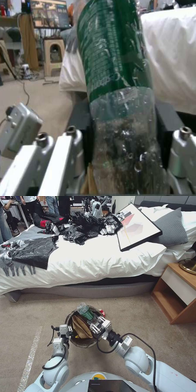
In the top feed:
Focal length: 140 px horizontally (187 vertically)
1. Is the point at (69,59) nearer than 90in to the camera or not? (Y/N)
Y
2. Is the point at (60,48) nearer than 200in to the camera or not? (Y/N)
Y
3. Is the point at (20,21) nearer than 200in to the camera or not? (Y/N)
Y
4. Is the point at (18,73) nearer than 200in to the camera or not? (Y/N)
Y
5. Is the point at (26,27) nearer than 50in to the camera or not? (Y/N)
N
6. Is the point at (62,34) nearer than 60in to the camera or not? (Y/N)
N
